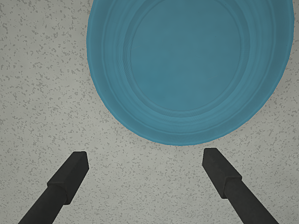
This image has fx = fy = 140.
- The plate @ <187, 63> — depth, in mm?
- About 180 millimetres from the camera.
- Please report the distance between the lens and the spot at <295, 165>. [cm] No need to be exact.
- It's 23 centimetres away.
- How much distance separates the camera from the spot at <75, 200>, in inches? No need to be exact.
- Approximately 10 inches.
